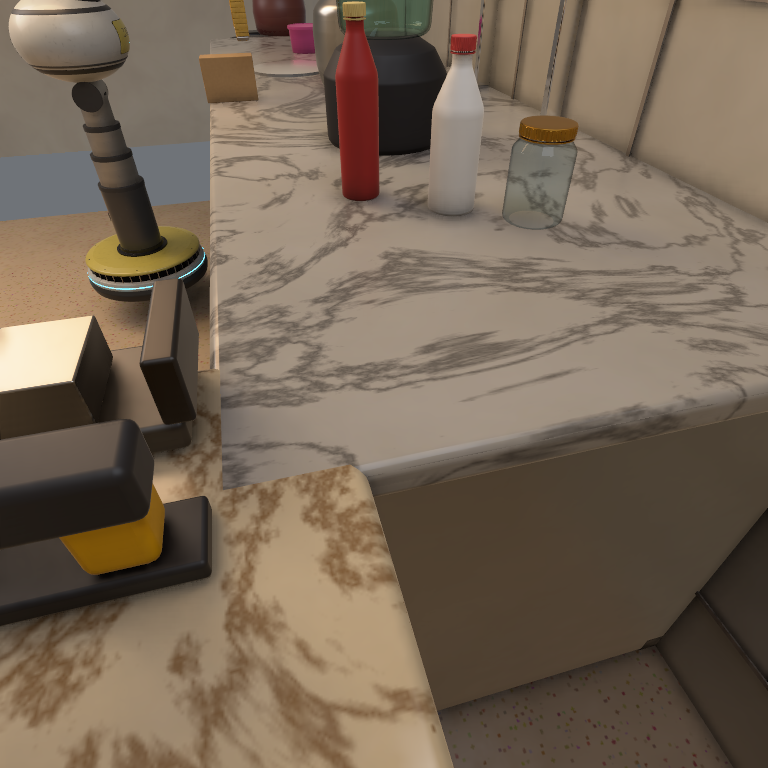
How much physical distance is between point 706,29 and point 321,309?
2.463ft

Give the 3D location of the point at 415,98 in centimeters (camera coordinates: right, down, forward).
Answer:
(5.7, -51.8, 91.8)

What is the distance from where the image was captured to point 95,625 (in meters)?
0.30

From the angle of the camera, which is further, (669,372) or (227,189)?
(227,189)

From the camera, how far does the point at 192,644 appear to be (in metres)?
0.29

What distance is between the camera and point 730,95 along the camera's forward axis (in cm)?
74.9

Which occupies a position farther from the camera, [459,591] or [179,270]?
[179,270]

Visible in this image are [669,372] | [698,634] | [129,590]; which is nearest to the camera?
[129,590]

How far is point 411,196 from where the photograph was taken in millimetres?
814

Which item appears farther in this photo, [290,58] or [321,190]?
[290,58]

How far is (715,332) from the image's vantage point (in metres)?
0.52

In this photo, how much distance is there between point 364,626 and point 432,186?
24.43 inches

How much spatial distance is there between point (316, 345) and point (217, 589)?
10.18 inches

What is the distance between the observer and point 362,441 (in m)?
0.41

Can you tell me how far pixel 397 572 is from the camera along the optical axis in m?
0.64

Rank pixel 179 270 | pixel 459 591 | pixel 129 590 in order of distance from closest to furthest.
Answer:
pixel 129 590
pixel 459 591
pixel 179 270

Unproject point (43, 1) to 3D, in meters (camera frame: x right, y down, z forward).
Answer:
(-1.005, -1.129, 1.493)

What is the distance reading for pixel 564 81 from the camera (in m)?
1.11

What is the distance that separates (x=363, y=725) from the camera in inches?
10.25

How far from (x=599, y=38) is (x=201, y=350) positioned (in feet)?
5.33

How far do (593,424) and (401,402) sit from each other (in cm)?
16.4

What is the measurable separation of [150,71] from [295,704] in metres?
4.66

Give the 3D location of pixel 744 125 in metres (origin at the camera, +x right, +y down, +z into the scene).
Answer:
(0.525, -0.376, 0.736)
